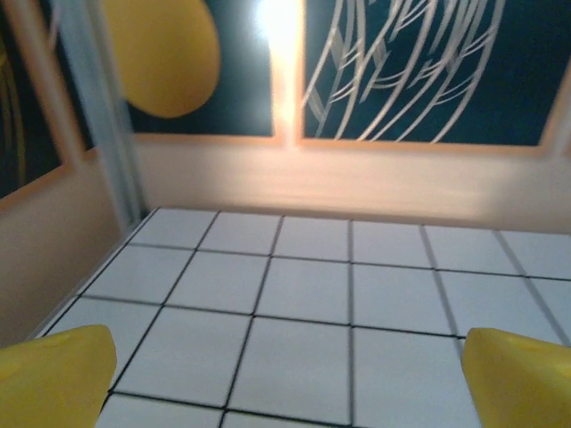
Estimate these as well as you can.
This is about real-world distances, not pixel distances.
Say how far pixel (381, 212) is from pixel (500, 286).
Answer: 189 mm
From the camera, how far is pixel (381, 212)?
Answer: 532 mm
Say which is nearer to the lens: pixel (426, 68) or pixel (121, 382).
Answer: pixel (121, 382)
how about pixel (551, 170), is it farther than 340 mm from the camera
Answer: yes
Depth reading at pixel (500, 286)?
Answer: 394 mm
